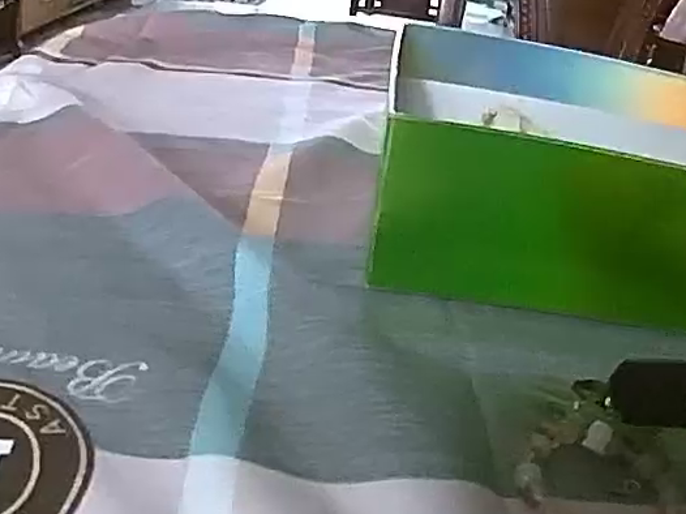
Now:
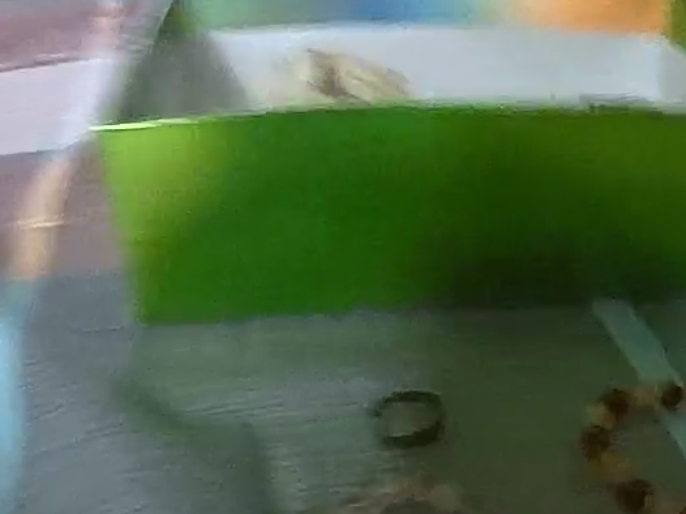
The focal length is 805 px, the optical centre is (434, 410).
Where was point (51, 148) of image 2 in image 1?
[270, 142]
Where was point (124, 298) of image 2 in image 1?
[352, 263]
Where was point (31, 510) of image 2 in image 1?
[277, 392]
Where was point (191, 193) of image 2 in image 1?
[442, 183]
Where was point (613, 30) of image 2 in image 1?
out of view
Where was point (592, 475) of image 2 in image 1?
out of view
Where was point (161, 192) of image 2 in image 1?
[419, 176]
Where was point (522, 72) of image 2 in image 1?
hidden
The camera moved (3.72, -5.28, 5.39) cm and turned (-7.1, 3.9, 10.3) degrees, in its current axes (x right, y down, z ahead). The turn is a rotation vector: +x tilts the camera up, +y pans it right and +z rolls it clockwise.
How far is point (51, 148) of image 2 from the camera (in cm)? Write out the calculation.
Same point in image 1: (270, 142)
Lens distortion: too large to triangulate
Estimated depth ≈ 35.2 cm
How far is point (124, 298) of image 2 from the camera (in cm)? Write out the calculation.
Same point in image 1: (352, 263)
Lens distortion: too large to triangulate
Estimated depth ≈ 26.3 cm
